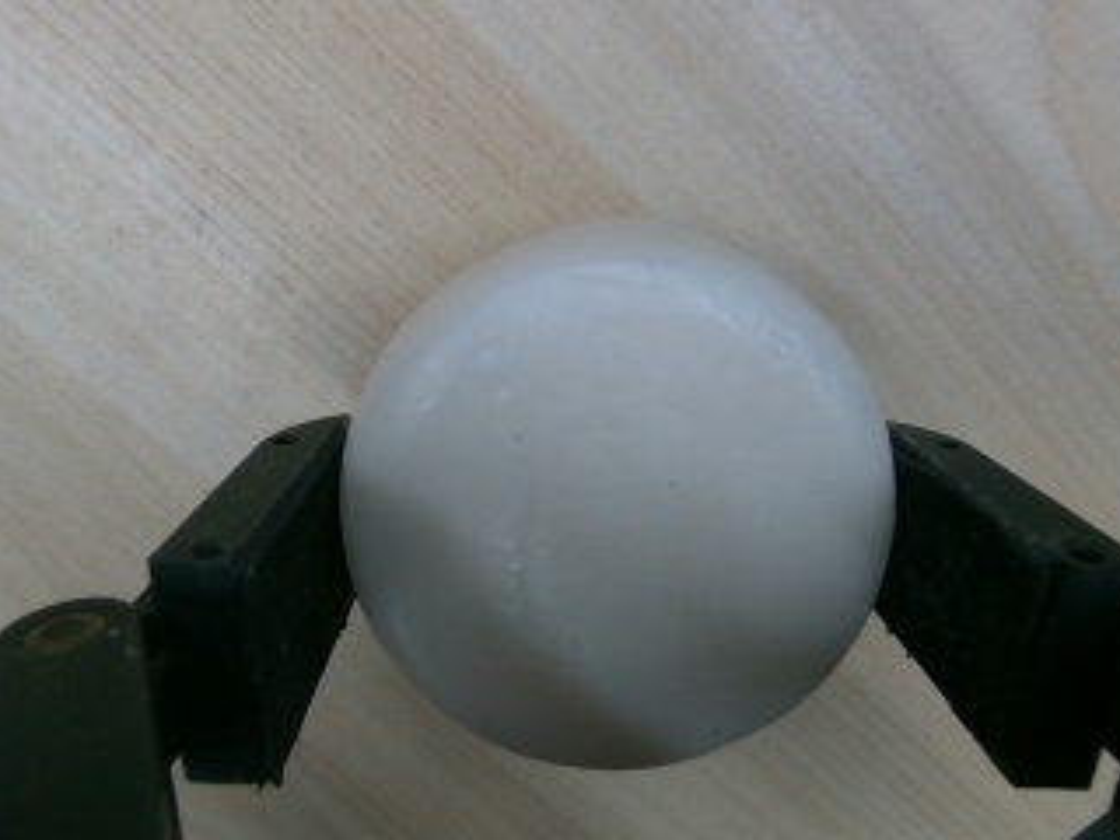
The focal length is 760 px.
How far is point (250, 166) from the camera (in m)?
0.115
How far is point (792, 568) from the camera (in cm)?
7.6
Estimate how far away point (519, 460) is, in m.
0.074
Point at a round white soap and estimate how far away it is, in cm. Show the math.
Position in the image: (617, 474)
Edges: (344, 493), (890, 493)
Span in the image = 890 - 344 = 546 px
Actual span ~ 5.8 cm
Depth = focal length * actual span / span in the image = 760 * 5.8 / 546 = 8.1 cm
